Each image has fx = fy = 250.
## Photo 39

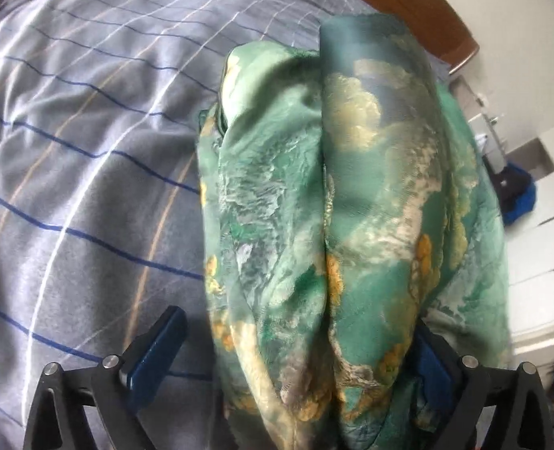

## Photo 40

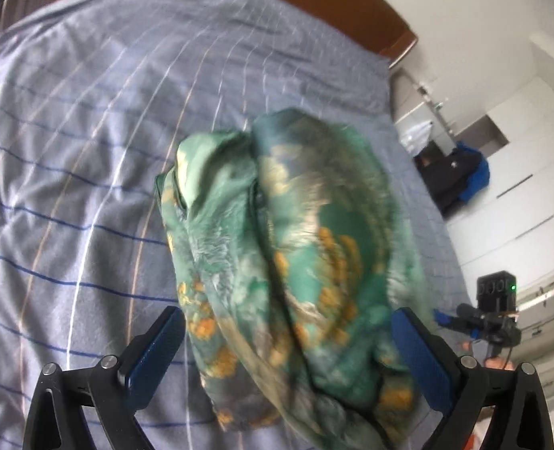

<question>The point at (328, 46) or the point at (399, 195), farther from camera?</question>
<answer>The point at (328, 46).</answer>
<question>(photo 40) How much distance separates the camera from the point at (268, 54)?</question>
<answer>56.1 cm.</answer>
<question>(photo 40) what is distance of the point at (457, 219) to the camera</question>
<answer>201.2 cm.</answer>
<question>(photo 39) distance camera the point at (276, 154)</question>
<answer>8.7 cm.</answer>
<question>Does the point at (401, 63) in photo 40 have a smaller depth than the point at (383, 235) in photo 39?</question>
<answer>No.</answer>
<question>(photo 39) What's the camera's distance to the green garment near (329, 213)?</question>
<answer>7.8 cm.</answer>
